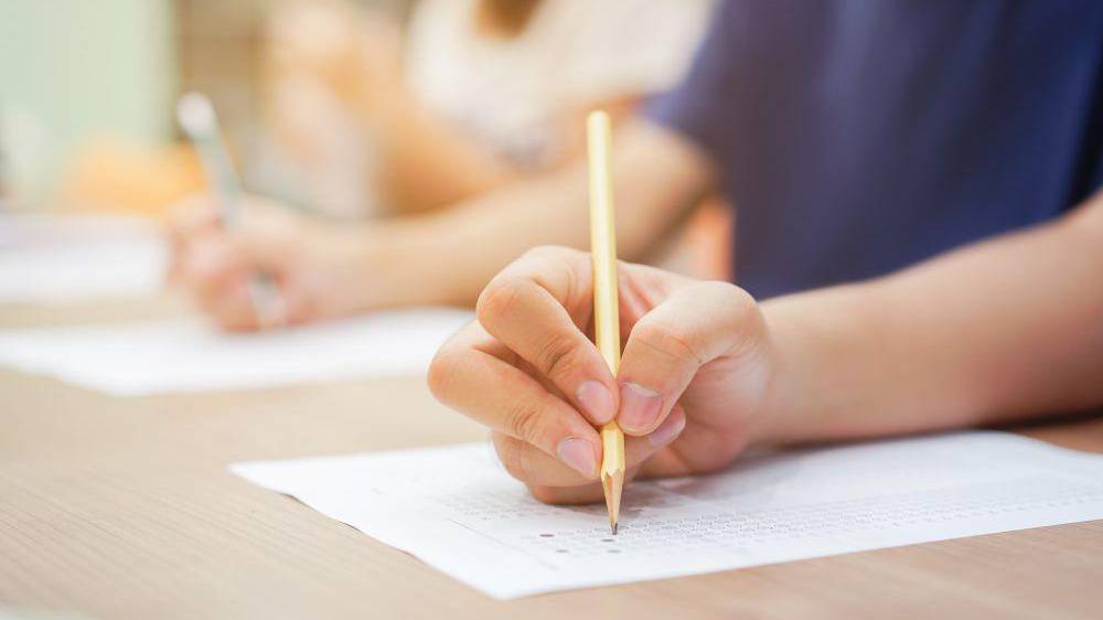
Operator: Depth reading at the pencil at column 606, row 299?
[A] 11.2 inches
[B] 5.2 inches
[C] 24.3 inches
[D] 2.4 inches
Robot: [C] 24.3 inches
